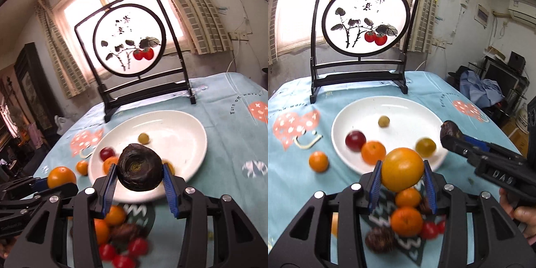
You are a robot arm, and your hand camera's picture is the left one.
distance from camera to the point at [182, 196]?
7.2cm
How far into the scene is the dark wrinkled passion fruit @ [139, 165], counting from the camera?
11.0cm
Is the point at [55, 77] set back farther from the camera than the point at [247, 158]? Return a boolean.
True
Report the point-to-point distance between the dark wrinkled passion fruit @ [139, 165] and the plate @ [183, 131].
19.8cm
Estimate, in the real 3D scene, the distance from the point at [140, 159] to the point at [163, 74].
39.2cm
